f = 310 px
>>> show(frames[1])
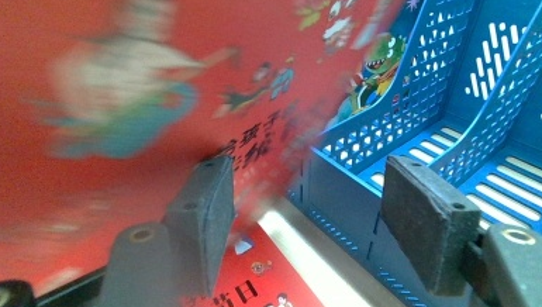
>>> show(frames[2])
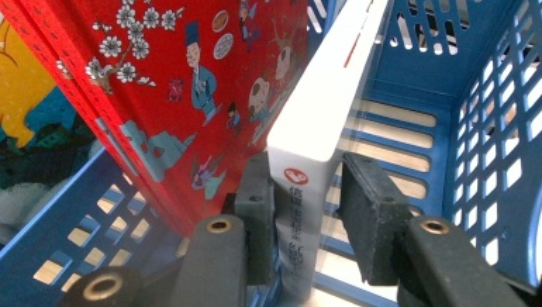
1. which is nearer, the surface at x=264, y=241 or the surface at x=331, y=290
the surface at x=264, y=241
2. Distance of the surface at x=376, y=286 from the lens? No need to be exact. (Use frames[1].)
24cm
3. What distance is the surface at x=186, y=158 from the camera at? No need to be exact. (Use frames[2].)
15cm
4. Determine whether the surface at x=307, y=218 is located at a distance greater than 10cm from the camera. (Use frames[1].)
yes
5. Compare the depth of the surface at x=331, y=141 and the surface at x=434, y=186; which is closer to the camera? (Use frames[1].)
the surface at x=434, y=186
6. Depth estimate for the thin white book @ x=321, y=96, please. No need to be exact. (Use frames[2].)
8cm
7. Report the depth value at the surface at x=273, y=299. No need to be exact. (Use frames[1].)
22cm
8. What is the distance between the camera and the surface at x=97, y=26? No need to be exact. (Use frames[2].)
9cm
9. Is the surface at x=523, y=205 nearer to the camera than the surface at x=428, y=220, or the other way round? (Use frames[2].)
the surface at x=428, y=220
